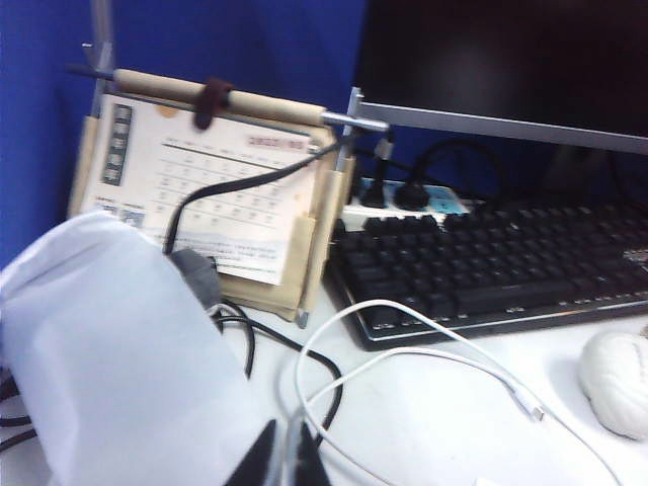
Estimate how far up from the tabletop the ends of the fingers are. The drop is 154mm.
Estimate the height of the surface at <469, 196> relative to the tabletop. It's 18mm up.
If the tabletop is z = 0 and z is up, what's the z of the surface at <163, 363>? Its height is 51mm.
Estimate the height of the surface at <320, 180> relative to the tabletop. It's 103mm up.
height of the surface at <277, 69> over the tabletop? Its height is 132mm.
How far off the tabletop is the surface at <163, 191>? It's 75mm up.
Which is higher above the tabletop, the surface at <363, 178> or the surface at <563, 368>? The surface at <363, 178> is higher.
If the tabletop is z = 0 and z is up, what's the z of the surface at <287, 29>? It's 173mm up.
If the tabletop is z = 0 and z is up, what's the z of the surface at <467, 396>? It's 0mm up.
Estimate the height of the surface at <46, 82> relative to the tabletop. It's 133mm up.
